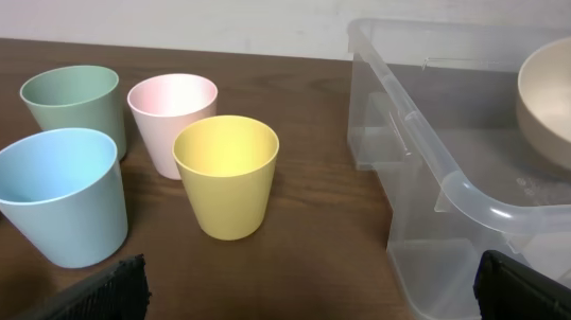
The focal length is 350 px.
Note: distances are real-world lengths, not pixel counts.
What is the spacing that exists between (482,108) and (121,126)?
412mm

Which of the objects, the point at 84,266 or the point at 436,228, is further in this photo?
the point at 84,266

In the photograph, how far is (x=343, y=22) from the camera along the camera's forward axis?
1.805 ft

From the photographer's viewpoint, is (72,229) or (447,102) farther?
(447,102)

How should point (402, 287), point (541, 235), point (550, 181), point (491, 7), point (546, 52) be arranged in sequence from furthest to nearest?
1. point (491, 7)
2. point (550, 181)
3. point (546, 52)
4. point (402, 287)
5. point (541, 235)

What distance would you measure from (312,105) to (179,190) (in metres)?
0.22

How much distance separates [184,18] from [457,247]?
21.25 inches

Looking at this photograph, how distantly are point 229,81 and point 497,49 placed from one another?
35.3 centimetres

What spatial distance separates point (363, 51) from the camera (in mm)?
295

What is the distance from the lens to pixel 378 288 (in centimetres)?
26.4

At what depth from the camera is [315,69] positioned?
1.843 ft

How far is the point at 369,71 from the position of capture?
0.917 ft

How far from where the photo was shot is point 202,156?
29.4cm

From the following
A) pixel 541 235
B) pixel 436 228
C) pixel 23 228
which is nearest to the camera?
pixel 541 235

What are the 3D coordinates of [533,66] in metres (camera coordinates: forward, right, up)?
(0.333, 0.253, 0.096)

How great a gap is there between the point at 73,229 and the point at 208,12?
1.397 feet

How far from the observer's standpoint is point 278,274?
271 mm

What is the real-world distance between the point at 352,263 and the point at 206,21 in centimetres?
46.0

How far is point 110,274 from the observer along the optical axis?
82 mm

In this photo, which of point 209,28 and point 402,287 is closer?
point 402,287

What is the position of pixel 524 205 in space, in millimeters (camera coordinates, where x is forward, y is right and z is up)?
(334, 242, -46)

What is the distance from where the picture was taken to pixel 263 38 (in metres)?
0.58

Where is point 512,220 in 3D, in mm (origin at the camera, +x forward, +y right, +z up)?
(148, 101, -27)
